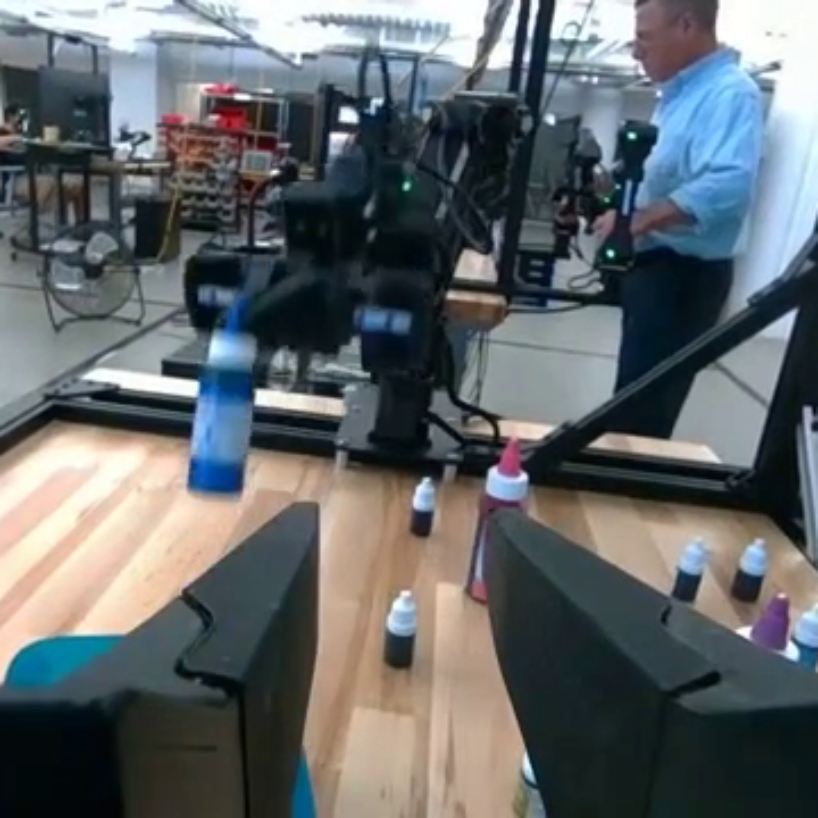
Operator: Is the bottle at x=401, y=625 less than 60 cm from the gripper's fingertips? Return a boolean.
Robot: True
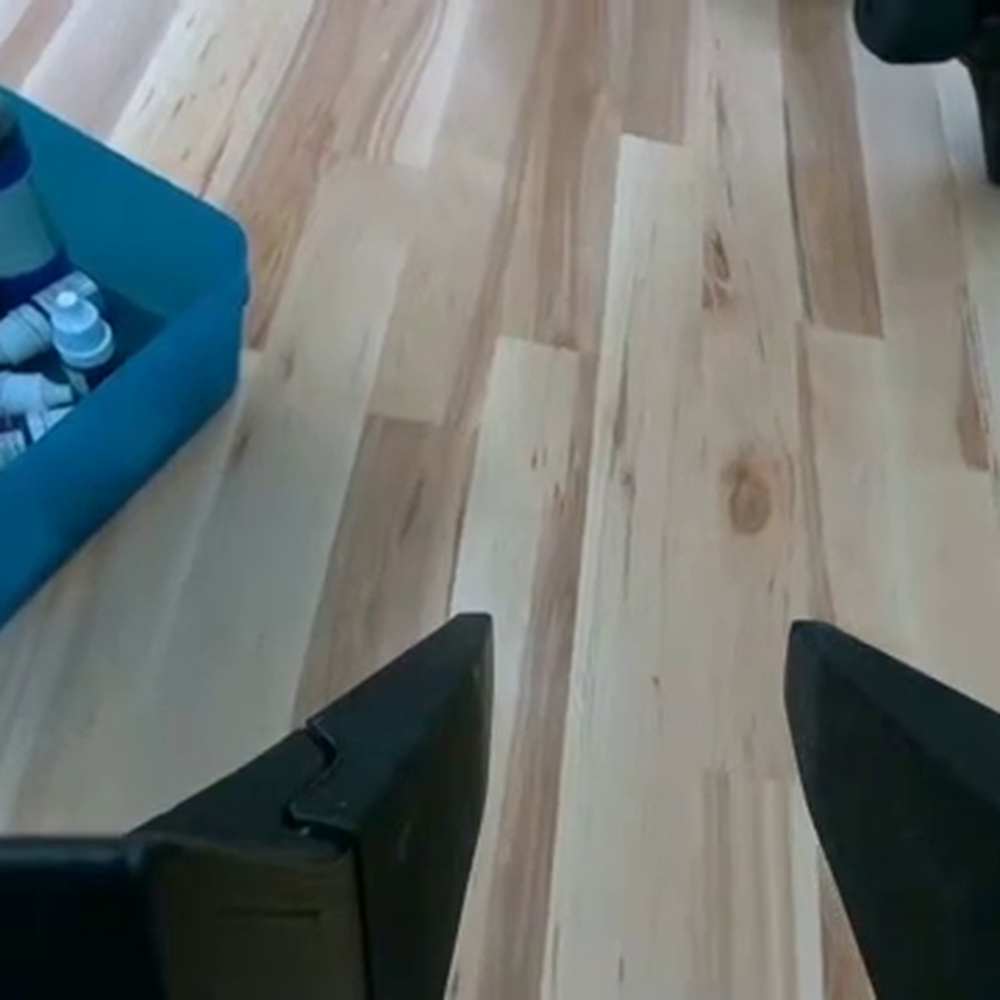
Operator: Is the blue tub at x=159, y=245 less than 40 cm from the gripper's fingertips? Return a boolean.
Robot: True
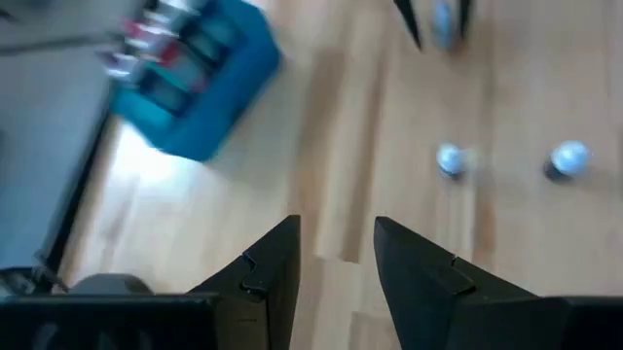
Operator: Is the white cap at x=571, y=154 less than 9 cm from the gripper's fingertips? Return a boolean.
Robot: False
